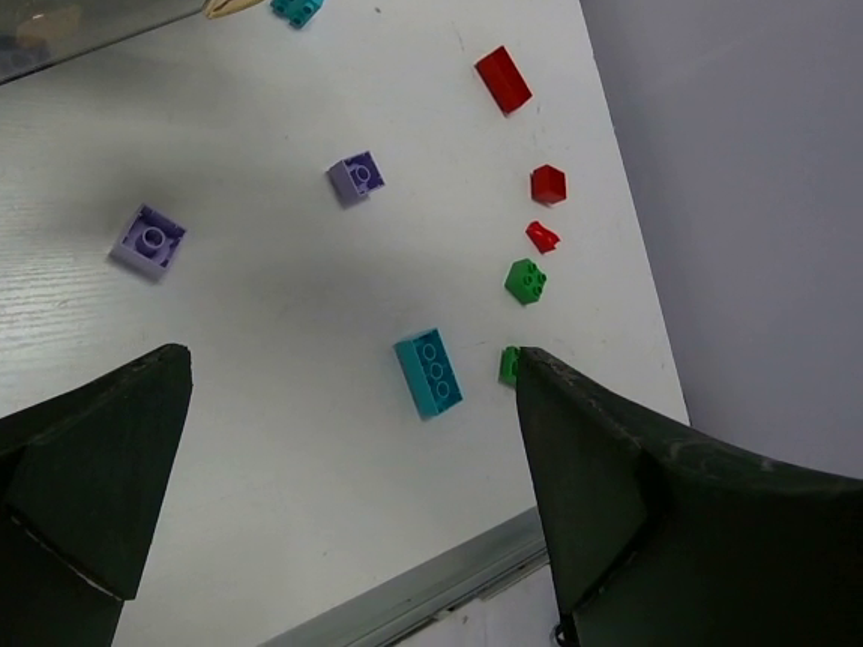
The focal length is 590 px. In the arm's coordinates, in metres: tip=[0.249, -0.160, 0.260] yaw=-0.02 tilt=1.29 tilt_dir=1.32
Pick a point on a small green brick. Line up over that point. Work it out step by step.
Small green brick: pixel (524, 282)
Where the gripper would land: (94, 430)
Offset right in the picture ~ 0.361 m
Offset up in the picture ~ 0.160 m
Picture right, in the arm's axes = (cos(yaw), sin(yaw)) = (cos(-0.02), sin(-0.02)) = (1.000, -0.020)
Picture up, in the arm's axes = (-sin(yaw), cos(yaw)) = (0.020, 1.000)
Move = offset right * picture right + offset up * picture up = 0.361 * (1.000, -0.020) + 0.160 * (0.020, 1.000) = (0.364, 0.153) m
New position = tip + move = (0.249, -0.160) + (0.364, 0.153) = (0.613, -0.007) m
Distance to move = sqrt(0.364**2 + 0.153**2) = 0.395 m
Lined up before moving (within 0.02 m)? 0.395 >= 0.02, so no
